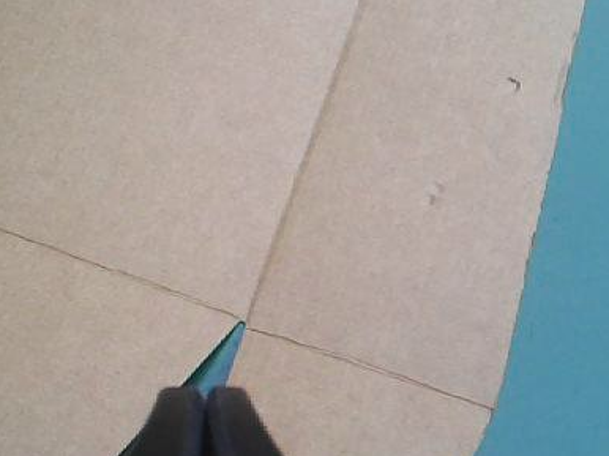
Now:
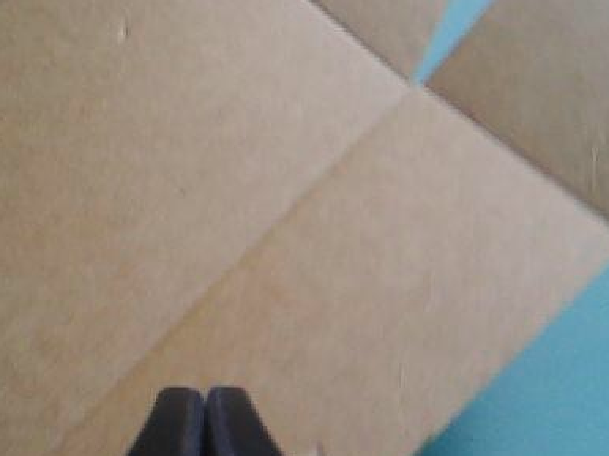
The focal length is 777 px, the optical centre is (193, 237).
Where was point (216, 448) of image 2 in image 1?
on the gripper
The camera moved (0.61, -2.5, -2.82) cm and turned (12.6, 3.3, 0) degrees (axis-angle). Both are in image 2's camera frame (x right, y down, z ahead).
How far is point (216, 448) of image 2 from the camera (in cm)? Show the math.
In image 1: it moves with the camera, so can't triangulate
Estimated depth ≈ 9.8 cm
